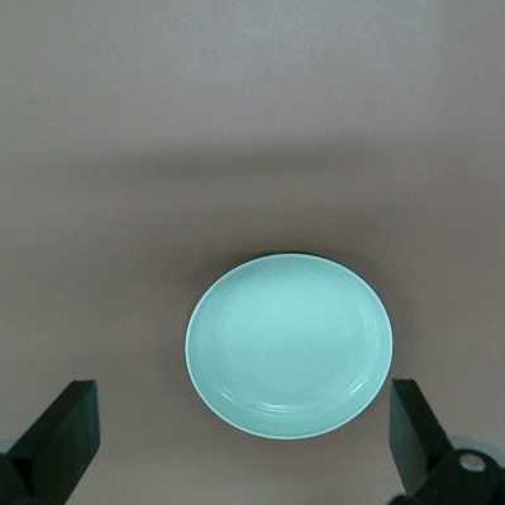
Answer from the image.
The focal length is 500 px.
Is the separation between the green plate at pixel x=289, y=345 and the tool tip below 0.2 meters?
No.
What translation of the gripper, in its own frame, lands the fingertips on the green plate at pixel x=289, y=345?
0.022 meters to the right, 0.107 meters down, 0.320 meters forward.
